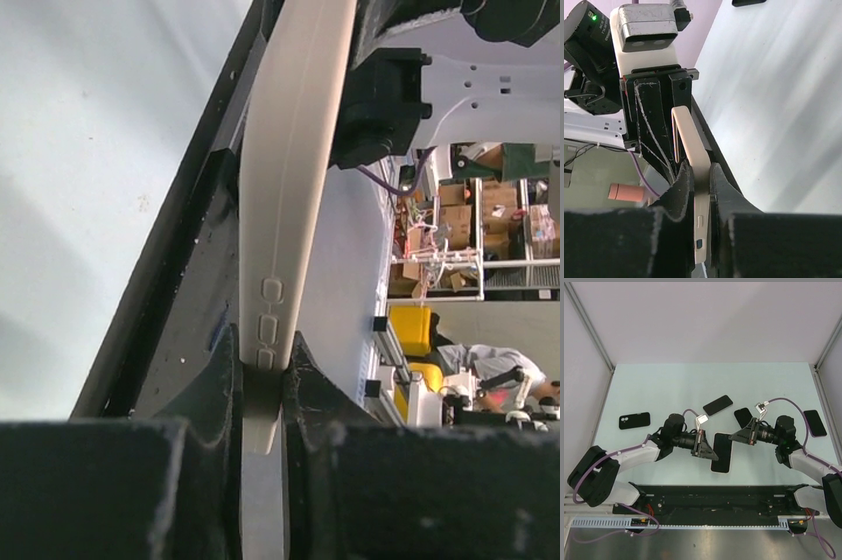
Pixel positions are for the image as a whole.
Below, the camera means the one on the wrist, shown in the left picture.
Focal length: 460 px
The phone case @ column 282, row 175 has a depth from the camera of 0.07 meters.
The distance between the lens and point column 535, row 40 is 0.27 meters.
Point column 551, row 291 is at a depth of 4.13 meters.
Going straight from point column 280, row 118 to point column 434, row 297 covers 4.44 meters.
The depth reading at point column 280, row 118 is 0.06 meters.
